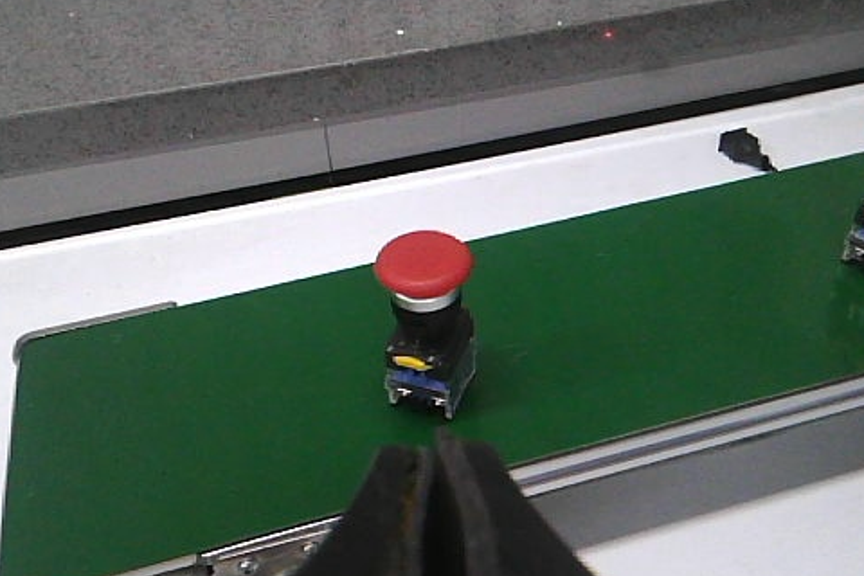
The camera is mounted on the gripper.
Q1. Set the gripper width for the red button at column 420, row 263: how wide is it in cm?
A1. 3.7cm

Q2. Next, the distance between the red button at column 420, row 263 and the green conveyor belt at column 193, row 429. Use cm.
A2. 13.1cm

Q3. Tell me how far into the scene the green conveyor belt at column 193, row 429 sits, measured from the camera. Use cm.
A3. 38.5cm

